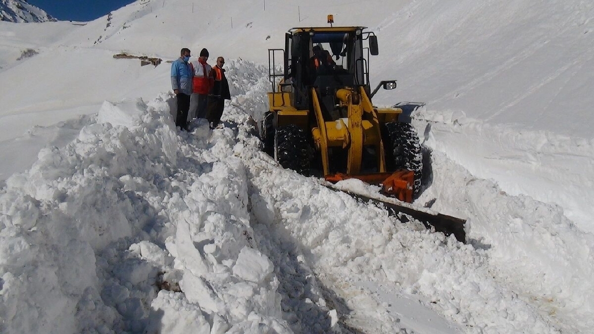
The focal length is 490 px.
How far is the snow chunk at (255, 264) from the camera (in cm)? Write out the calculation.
Edges: (238, 255), (273, 271)
True span ≈ 27.6 cm
Span in the image = √((273 − 238)² + (271 − 255)²) = 38 px
Depth = focal length × true span / span in the image = 490 × 27.6 / 38 = 355.9 cm
